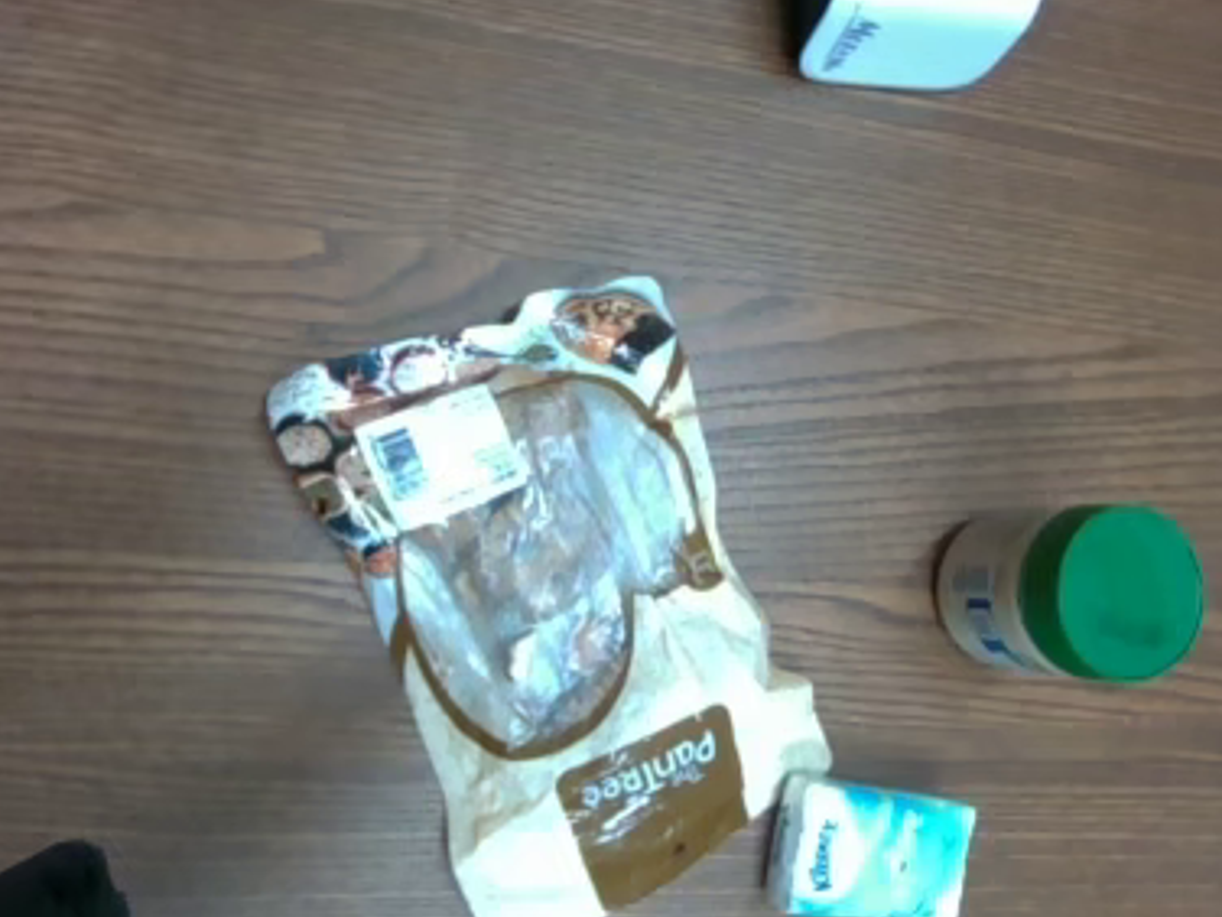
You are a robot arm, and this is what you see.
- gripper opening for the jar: 6.0 centimetres
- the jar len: 10.0 centimetres
